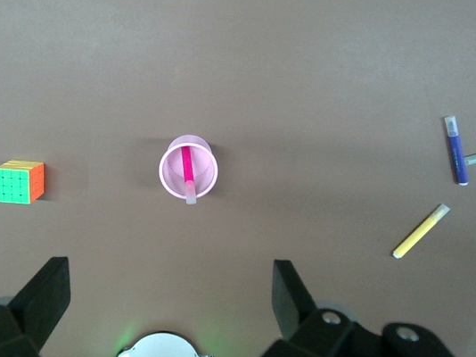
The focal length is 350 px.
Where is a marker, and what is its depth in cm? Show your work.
Pixel: (443, 209)
Edge pixels: (395, 257), (446, 206)
Apparent size = √((446 − 395)² + (257 − 206)²) = 72 px
True size ≈ 13.3 cm
Distance = focal length × true size / apparent size = 350 × 13.3 / 72 = 64.7 cm
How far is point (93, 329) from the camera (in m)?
0.701
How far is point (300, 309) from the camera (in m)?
0.115
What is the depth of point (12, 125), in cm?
61.8
